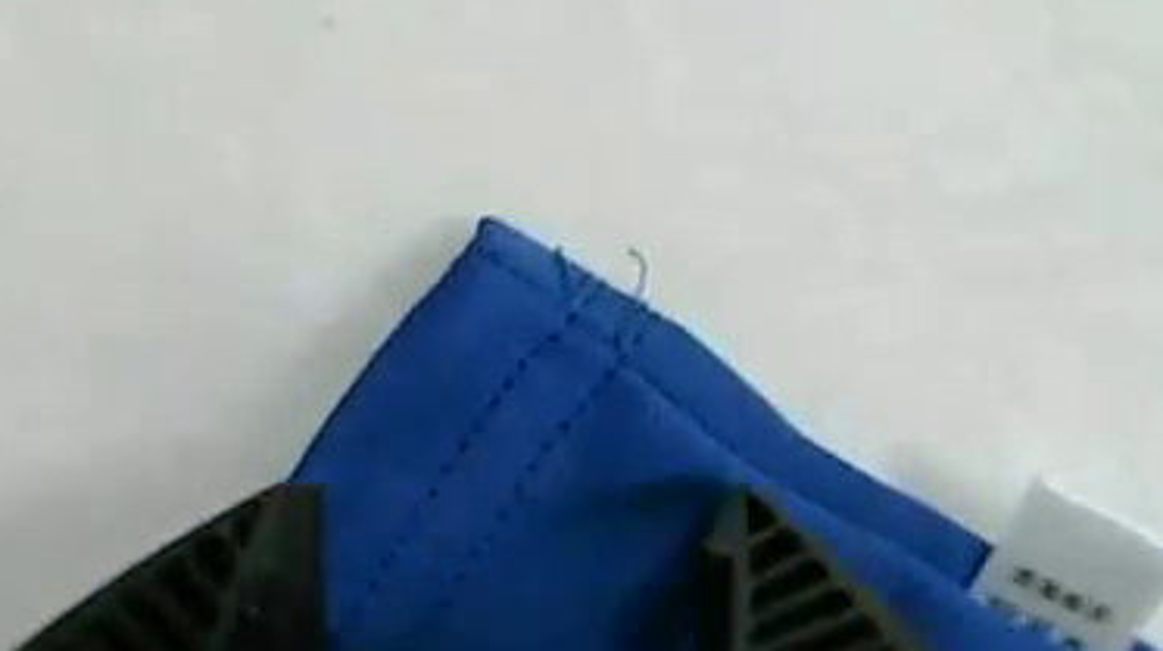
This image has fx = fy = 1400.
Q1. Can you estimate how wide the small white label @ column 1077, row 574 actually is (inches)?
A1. approximately 0.6 in

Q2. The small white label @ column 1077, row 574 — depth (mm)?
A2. approximately 138 mm

